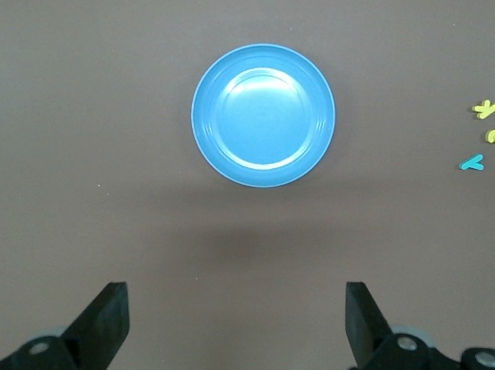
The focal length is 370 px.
1. Would you say the blue plate at [263, 103] is wider than 90 millimeters?
yes
